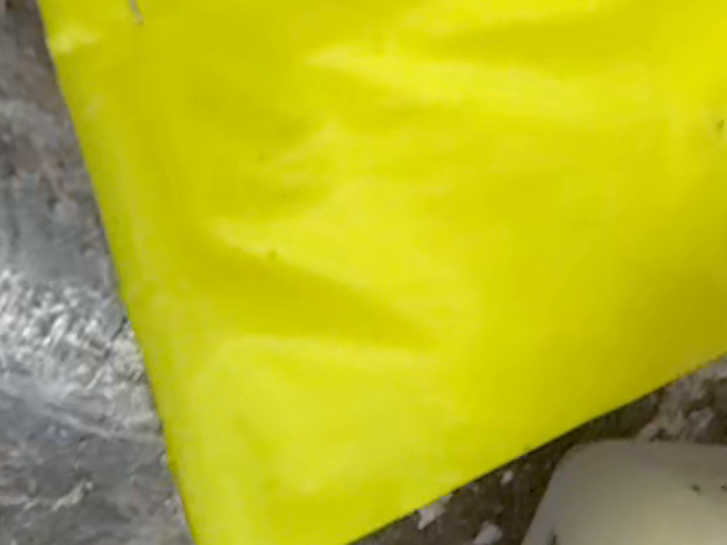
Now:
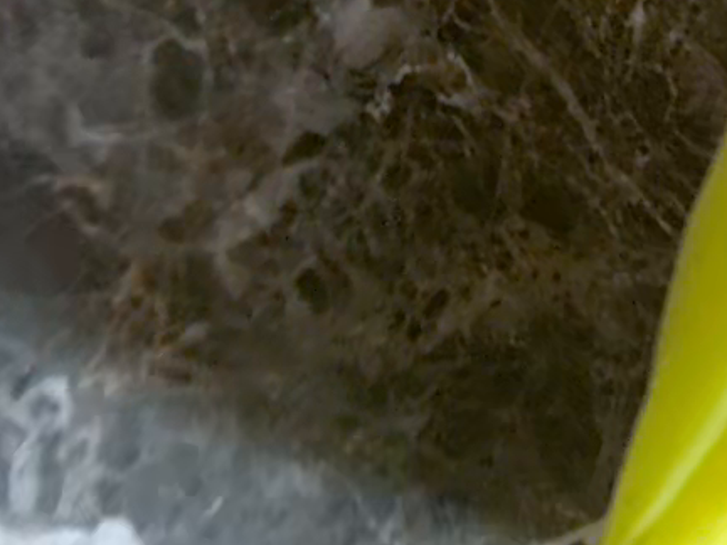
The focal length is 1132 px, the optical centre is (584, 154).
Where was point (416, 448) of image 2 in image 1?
out of view
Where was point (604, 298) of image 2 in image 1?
out of view
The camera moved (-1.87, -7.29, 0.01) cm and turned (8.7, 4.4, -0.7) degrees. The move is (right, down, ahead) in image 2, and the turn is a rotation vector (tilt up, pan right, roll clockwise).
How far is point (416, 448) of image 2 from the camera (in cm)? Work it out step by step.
Match in image 1: out of view, so can't triangulate
Depth ≈ 20.1 cm
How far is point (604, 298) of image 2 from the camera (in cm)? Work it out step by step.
Match in image 1: out of view, so can't triangulate
Depth ≈ 21.3 cm
